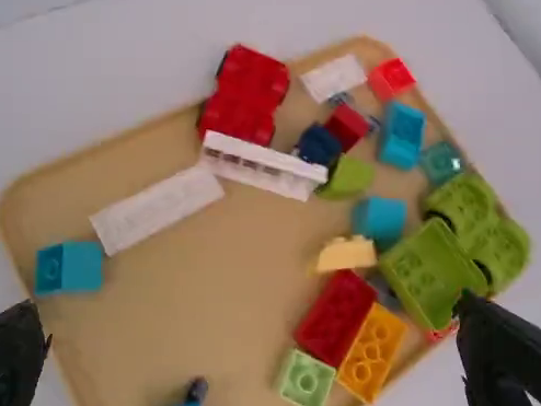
State the lateral offset of the white fence with respect to the gripper tips. Measure in centimeters. The TCP must translate sideways to align with the white fence, by 1.1 cm to the right.
How far left/right must the TCP travel to sit in line with the turquoise brick? Measure in centimeters. Measured left/right from the fingertips, the turquoise brick sits 11.6 cm to the left.
gripper pushed 20 cm where it points... still short of the turquoise brick? True or false? False.
How far must the jaws travel forward to reach the level of the white fence? Measure in centimeters. Only counting the approach direction, the white fence is forward of the fingertip plane by 23.4 cm.
